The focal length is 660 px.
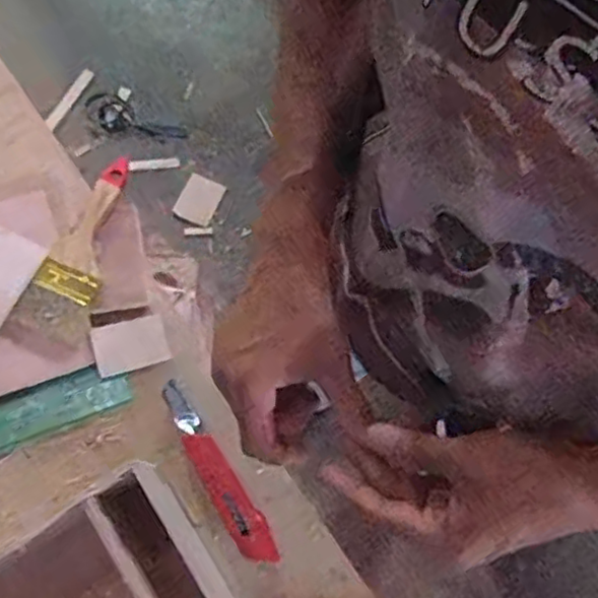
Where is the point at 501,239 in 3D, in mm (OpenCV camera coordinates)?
(96, -28, 315)

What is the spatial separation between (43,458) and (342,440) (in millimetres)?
342

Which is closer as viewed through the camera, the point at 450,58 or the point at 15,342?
the point at 450,58

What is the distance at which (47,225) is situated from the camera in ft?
2.101

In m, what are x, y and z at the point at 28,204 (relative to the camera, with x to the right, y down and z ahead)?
(-0.266, -0.093, 0.653)

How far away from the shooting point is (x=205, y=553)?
0.584 meters

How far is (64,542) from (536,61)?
1.782 ft

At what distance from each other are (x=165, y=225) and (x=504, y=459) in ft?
4.121

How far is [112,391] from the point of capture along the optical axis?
628mm

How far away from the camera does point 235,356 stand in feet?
1.277

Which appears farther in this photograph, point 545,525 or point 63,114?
point 63,114

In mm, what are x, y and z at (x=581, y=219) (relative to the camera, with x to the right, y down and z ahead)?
(114, -32, 269)

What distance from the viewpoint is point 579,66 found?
22.3 cm

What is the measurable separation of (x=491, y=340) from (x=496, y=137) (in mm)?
126

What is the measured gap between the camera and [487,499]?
0.361 meters

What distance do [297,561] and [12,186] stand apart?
0.459 m

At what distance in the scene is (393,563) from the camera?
0.589 m

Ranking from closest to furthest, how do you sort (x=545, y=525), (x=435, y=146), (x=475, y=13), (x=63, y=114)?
(x=475, y=13)
(x=435, y=146)
(x=545, y=525)
(x=63, y=114)

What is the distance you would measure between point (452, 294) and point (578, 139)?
0.133 metres

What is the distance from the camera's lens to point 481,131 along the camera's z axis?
269mm

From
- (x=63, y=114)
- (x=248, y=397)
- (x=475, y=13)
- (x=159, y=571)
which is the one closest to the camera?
(x=475, y=13)

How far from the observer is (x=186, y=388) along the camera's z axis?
0.618 m

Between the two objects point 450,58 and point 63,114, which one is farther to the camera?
point 63,114
